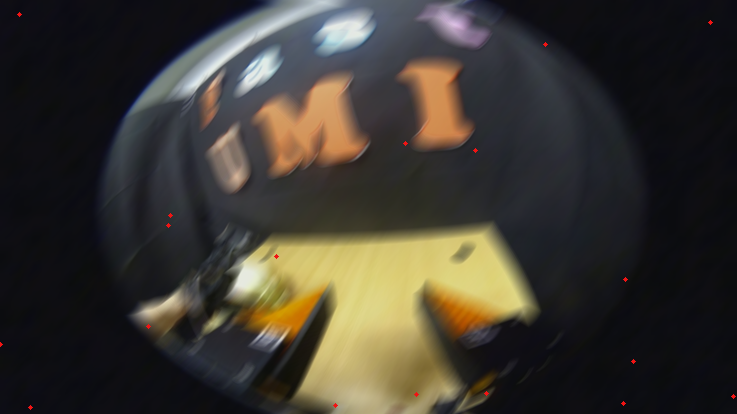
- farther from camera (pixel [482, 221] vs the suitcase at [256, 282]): pixel [482, 221]
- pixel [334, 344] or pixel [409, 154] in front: pixel [334, 344]
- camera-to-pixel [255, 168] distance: 63.0 cm
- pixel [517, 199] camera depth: 49.7 cm
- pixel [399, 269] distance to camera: 53.7 cm
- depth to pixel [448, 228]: 63.1 cm
